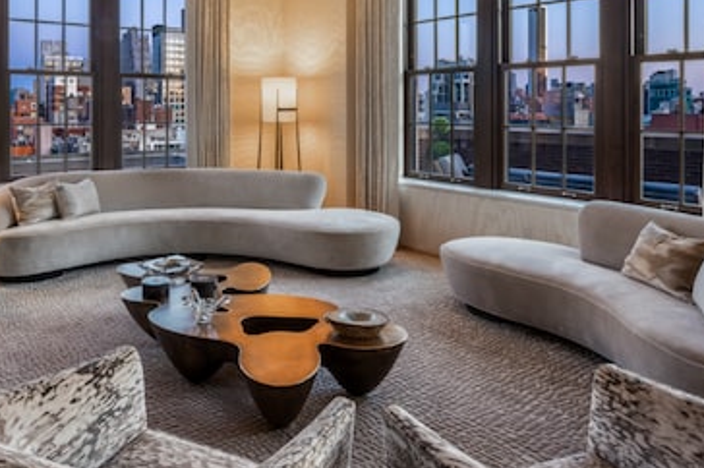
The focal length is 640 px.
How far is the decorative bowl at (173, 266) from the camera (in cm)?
388.1
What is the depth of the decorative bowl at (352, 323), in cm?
281.8
